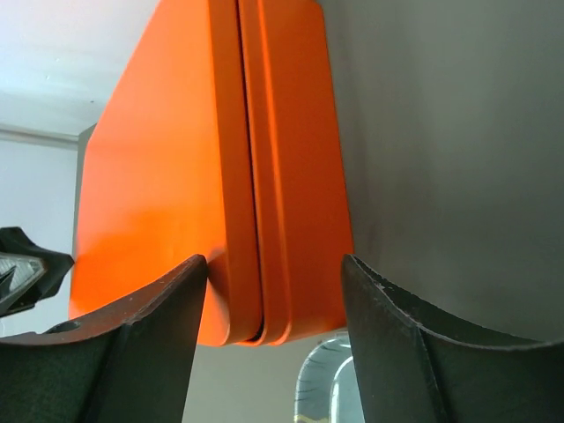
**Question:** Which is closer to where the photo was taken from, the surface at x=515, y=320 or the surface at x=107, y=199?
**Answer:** the surface at x=515, y=320

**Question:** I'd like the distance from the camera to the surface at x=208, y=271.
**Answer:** approximately 14.7 centimeters

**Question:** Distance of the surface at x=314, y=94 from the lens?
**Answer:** approximately 18.5 centimeters

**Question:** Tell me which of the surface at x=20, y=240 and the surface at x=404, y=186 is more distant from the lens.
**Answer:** the surface at x=20, y=240

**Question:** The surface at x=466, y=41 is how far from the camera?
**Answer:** approximately 14.4 centimeters

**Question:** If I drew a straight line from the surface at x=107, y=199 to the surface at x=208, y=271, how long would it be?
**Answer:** approximately 18.5 centimeters

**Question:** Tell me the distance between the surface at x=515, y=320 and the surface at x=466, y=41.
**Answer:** approximately 11.4 centimeters

